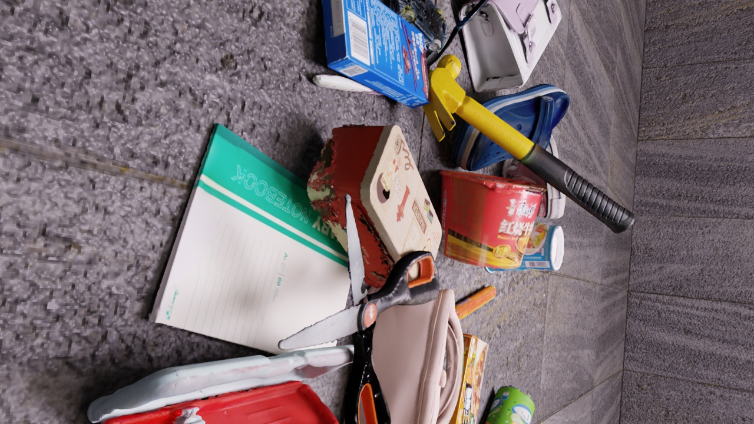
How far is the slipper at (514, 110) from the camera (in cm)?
76.2
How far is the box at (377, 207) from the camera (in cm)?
51.1
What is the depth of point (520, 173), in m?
0.87
